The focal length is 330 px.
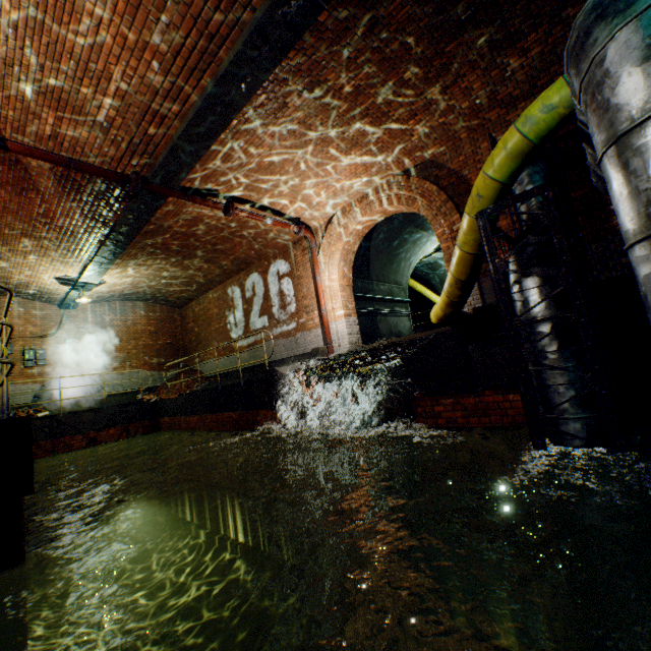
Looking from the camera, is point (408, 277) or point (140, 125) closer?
point (140, 125)

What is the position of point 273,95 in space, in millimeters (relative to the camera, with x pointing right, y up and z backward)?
(-859, 3780, -5340)

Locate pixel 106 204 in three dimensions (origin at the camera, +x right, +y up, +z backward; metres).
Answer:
(-5.00, 2.75, -7.43)

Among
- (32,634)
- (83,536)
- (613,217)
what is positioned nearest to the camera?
(613,217)

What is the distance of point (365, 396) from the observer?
20.8 ft

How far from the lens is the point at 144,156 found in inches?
241

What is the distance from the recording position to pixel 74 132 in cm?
561

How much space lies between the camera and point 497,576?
4648 mm

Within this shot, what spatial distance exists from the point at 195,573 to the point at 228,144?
35.0 ft

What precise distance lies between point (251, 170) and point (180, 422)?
901 cm

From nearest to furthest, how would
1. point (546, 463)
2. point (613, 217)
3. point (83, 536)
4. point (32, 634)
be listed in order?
point (546, 463) → point (613, 217) → point (32, 634) → point (83, 536)

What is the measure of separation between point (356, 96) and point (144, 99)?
11.6 feet

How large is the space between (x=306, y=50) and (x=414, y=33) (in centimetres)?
171

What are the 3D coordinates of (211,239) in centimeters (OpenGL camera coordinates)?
(-370, 278, -1052)

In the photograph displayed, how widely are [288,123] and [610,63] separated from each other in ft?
18.6

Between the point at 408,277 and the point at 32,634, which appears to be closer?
the point at 32,634

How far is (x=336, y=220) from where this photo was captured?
31.1 feet

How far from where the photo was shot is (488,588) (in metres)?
4.73

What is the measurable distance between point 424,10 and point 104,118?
206 inches

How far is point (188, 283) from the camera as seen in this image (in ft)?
45.8

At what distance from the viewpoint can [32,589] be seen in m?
9.17

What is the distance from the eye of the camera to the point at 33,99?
498 cm

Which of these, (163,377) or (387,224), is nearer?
(387,224)
